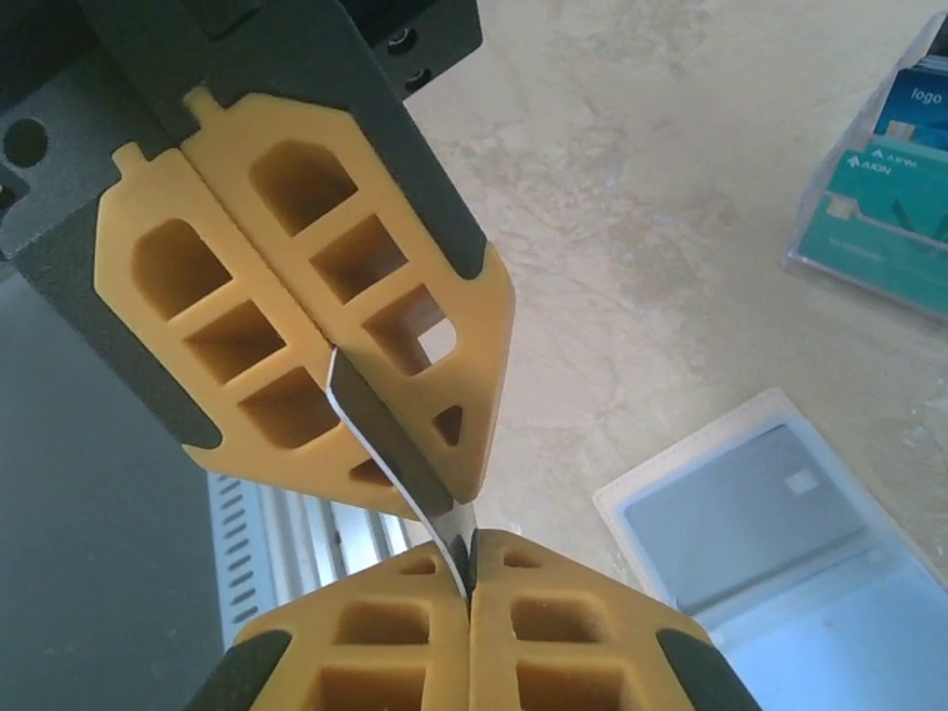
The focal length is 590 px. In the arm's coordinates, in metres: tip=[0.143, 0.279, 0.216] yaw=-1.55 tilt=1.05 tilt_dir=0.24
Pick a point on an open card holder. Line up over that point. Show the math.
Open card holder: at (845, 636)
Going straight down, the gripper lands at: (642, 651)
Error right in the picture ≈ 0.079 m
Error up in the picture ≈ 0.003 m
Picture right, in the arm's axes = (cos(yaw), sin(yaw)) = (cos(-1.55), sin(-1.55)) = (0.021, -1.000)
Picture up, in the arm's axes = (-sin(yaw), cos(yaw)) = (1.000, 0.021)
Move = error right · picture right + error up · picture up = 0.079 · (0.021, -1.000) + 0.003 · (1.000, 0.021) = (0.005, -0.079) m
Goal = tip + move = (0.143, 0.279) + (0.005, -0.079) = (0.148, 0.200) m
Length of the move = √(0.005² + (-0.079)²) = 0.079 m
Lined up before the move (within 0.02 m)? 0.079 ≥ 0.02, so no
